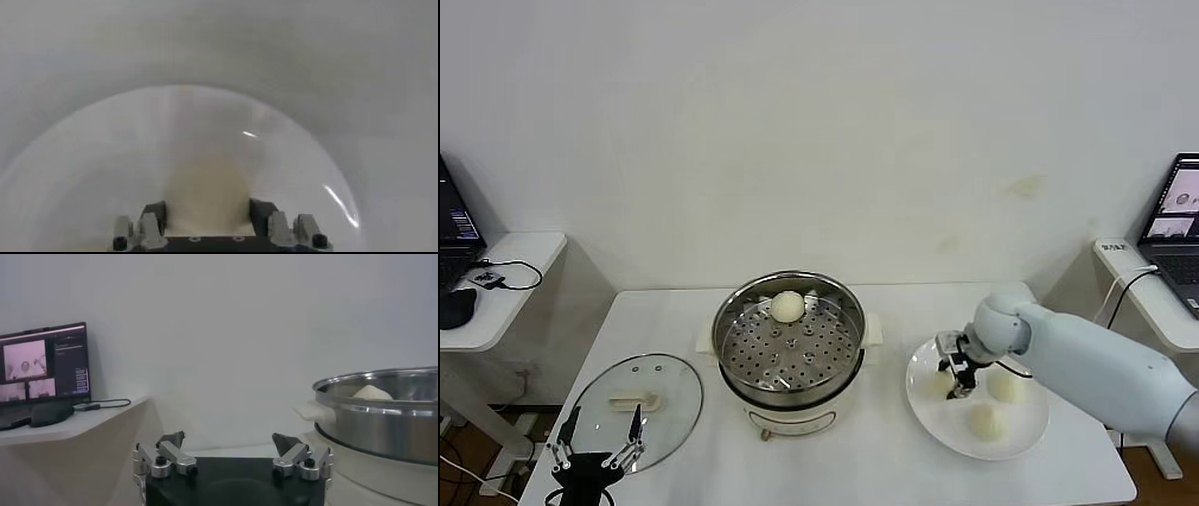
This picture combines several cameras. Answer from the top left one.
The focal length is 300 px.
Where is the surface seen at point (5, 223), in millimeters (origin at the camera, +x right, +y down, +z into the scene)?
(-149, 67, 196)

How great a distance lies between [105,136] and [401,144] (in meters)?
0.272

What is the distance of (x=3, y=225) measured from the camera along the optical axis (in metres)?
0.195

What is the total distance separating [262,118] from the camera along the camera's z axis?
242 mm

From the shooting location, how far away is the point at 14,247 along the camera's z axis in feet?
0.657

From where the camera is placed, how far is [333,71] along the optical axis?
285 millimetres

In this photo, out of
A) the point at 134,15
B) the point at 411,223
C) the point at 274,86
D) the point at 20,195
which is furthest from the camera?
the point at 411,223

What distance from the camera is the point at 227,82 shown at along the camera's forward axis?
25.9cm

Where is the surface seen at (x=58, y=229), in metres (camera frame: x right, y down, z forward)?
(-0.120, 0.077, 0.213)

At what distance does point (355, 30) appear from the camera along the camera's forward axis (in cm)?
29.3

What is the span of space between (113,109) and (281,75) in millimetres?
146

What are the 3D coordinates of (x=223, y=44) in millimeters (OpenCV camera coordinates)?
(3, -68, 259)

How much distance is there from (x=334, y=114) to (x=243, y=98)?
0.328 feet

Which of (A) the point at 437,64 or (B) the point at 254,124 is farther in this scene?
(A) the point at 437,64

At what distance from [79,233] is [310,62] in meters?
0.240

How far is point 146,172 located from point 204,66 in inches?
3.87

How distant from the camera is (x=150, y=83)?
242 millimetres

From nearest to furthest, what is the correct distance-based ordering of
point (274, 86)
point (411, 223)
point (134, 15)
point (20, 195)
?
1. point (20, 195)
2. point (134, 15)
3. point (274, 86)
4. point (411, 223)

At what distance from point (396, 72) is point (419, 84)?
2.9 cm

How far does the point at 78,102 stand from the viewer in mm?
227

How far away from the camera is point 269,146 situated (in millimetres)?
250

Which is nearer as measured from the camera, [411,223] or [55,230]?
[55,230]

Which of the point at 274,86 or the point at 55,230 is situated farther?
the point at 274,86
